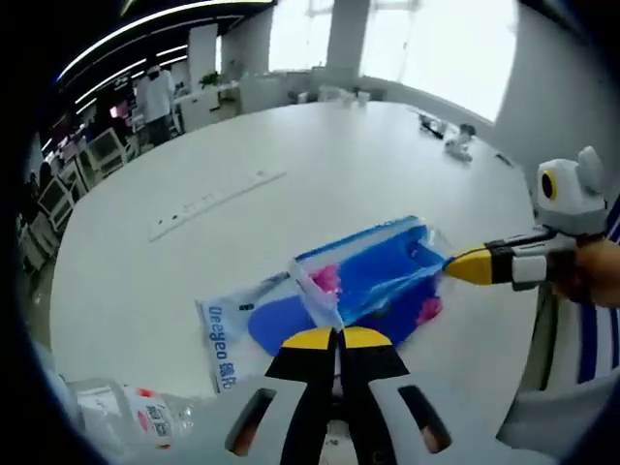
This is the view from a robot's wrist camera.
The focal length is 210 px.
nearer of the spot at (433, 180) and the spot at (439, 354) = the spot at (439, 354)
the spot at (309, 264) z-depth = 6.2 inches
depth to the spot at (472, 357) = 7.3 inches
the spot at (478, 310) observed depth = 9.2 inches
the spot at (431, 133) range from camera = 32.5 inches
